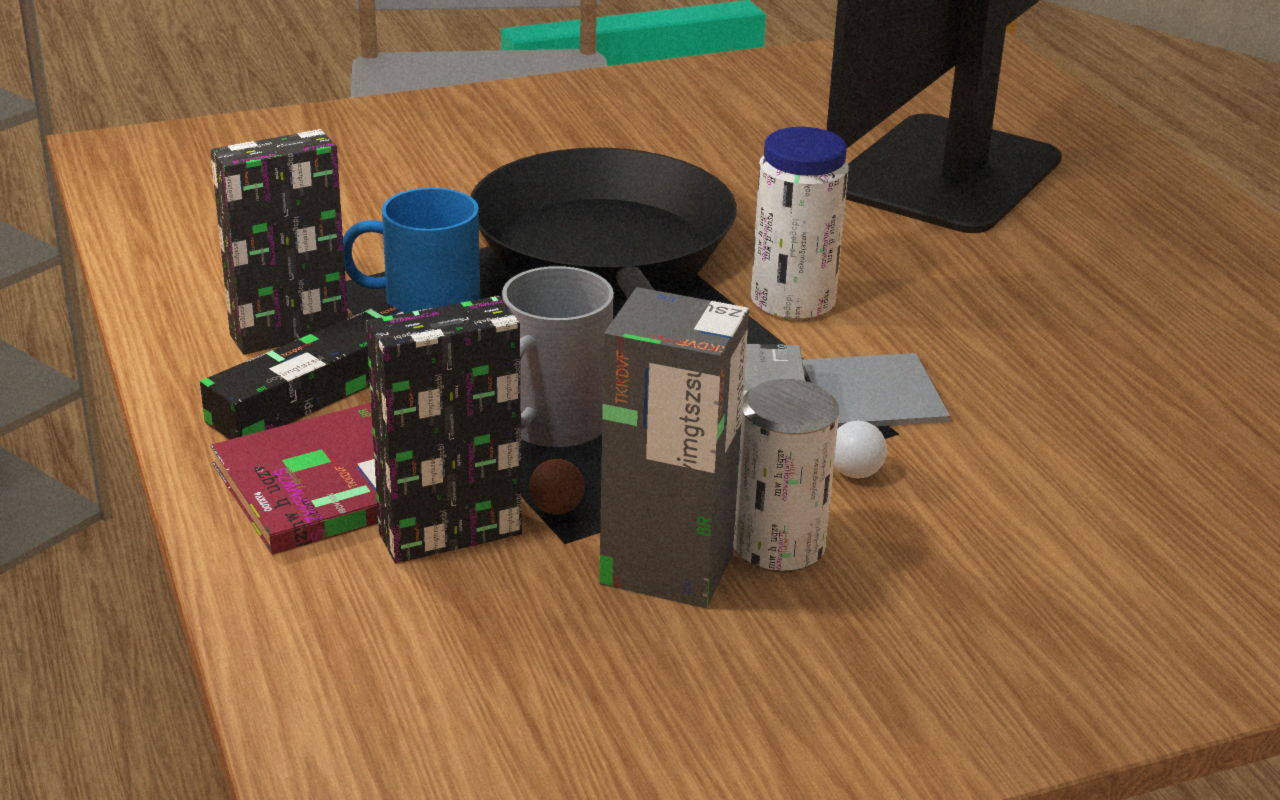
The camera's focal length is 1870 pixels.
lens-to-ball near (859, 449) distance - 1.4 meters
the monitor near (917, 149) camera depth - 1.9 meters
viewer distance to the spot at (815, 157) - 1.5 meters
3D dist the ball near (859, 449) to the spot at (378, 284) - 0.5 meters
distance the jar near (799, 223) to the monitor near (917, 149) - 0.4 meters
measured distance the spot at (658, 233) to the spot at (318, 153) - 0.4 meters
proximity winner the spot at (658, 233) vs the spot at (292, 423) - the spot at (292, 423)
